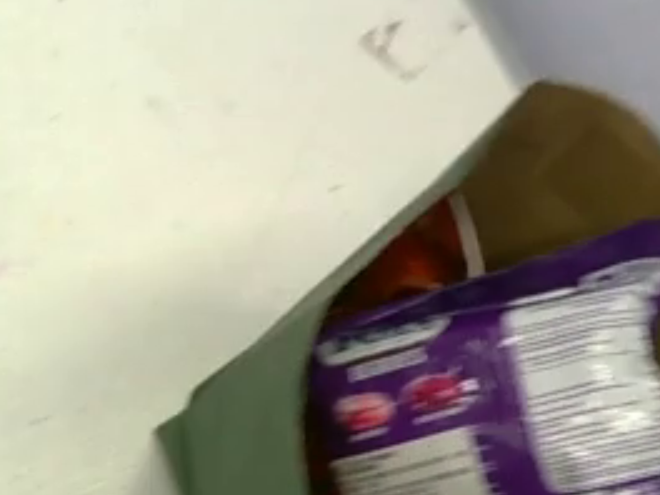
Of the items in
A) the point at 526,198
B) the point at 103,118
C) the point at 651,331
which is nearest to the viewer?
the point at 651,331

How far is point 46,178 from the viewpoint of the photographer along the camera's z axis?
1.824 ft

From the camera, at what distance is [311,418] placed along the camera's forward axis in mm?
333

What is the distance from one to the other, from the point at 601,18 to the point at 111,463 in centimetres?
47.0

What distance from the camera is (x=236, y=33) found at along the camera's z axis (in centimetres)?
65.2

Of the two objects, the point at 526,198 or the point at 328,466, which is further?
the point at 526,198

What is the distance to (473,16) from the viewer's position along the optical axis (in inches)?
29.21

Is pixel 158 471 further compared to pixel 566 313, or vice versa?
pixel 158 471

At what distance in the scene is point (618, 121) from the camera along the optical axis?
349 millimetres

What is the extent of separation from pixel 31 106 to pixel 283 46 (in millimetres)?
168

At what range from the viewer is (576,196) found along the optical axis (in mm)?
381

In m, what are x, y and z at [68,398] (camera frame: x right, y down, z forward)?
(-0.129, 0.077, 0.502)

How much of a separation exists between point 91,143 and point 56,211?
0.049m

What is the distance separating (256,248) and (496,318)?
0.955 ft

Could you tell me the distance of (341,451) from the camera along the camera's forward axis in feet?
1.064

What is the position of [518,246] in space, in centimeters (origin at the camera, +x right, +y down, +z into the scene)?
(8.0, 0.0, 40.9)

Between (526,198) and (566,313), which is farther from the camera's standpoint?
(526,198)

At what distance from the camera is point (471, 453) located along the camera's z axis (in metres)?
0.298

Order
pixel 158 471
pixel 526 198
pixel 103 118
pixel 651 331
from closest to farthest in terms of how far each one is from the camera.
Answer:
pixel 651 331, pixel 526 198, pixel 158 471, pixel 103 118

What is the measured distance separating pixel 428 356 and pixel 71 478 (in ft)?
0.809

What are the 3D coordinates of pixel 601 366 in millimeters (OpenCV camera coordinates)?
(84, 36, 293)

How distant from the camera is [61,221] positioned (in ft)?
1.796

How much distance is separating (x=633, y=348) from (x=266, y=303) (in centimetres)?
30.1
